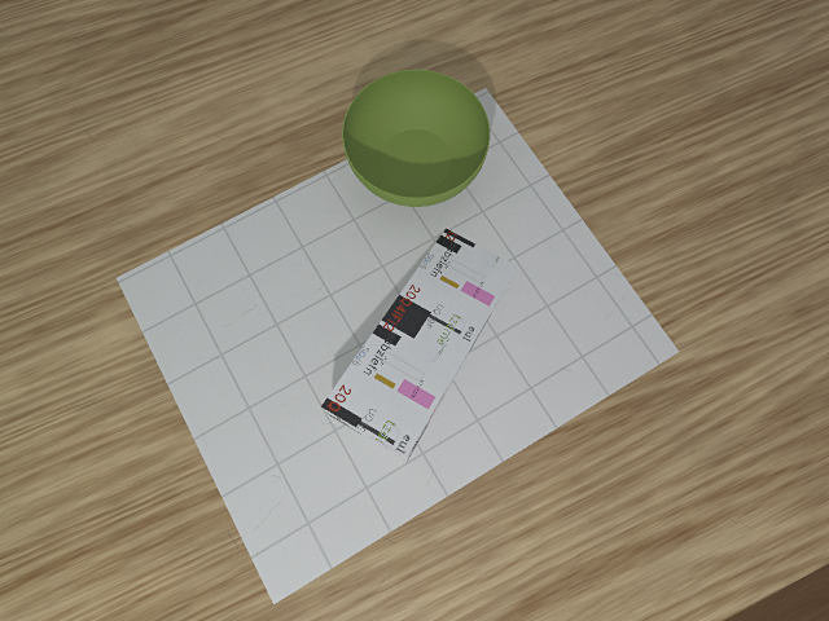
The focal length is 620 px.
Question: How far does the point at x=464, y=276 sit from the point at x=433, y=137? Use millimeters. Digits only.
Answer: 144

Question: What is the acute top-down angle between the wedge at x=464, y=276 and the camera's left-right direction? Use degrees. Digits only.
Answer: 60

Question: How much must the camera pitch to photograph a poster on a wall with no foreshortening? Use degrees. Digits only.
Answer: 73

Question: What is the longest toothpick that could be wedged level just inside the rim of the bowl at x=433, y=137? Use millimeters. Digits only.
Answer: 125

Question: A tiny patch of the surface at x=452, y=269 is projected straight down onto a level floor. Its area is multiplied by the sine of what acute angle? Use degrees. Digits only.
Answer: 75

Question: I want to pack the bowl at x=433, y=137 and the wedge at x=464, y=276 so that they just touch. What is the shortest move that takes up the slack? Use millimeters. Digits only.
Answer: 26

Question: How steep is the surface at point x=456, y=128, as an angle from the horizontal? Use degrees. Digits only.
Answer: 39

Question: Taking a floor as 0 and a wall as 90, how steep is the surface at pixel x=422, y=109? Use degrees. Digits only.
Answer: 41

